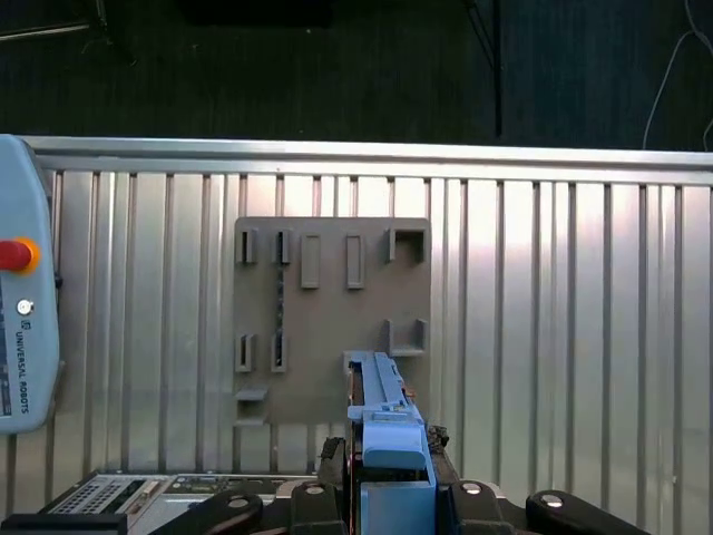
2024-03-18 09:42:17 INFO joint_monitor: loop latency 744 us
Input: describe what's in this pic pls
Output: A robot gripper with a blue part in the middle reaches over a ridged silver table holding a grey plate with raised slots, with a light blue Universal Robots controller on the left and some electronics at the lower left.
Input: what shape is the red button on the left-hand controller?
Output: It looks round, though it's partly cut off by the edge of the photo.
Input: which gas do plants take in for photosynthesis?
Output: Plants take in carbon dioxide.
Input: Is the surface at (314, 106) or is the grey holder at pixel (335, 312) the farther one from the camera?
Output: the surface at (314, 106)
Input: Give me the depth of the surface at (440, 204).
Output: 18.7 inches
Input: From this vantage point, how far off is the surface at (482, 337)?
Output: 18.6 inches
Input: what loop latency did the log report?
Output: The log reported a loop latency of 744 us.
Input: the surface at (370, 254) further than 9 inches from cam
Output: yes
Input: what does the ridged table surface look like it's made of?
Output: It looks like bare metal, probably aluminium.
